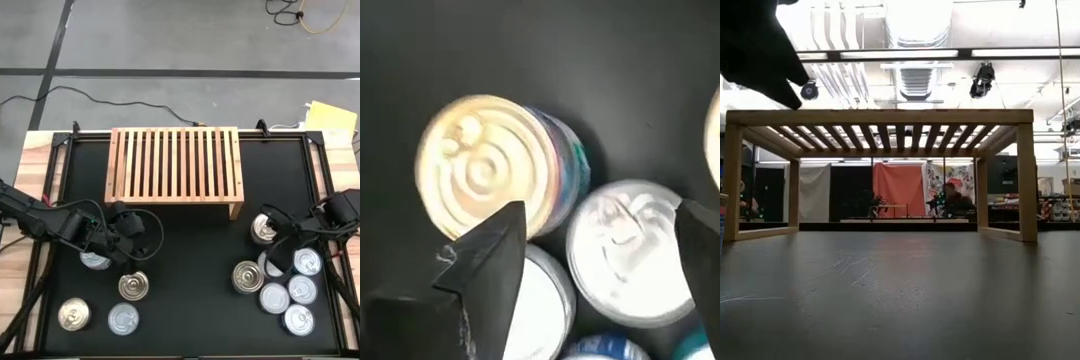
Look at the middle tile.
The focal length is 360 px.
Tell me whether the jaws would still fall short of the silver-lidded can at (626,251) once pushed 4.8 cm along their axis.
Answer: yes
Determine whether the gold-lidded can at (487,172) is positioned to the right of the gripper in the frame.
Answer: no
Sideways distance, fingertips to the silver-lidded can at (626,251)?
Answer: 2.1 cm right
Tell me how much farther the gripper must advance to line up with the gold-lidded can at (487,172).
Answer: 8.9 cm
